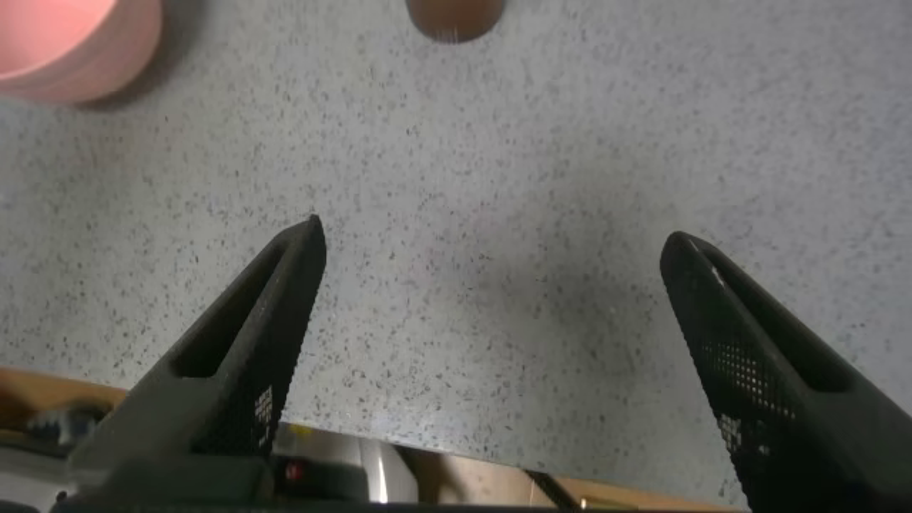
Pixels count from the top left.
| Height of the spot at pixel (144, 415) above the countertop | 18.1 centimetres |
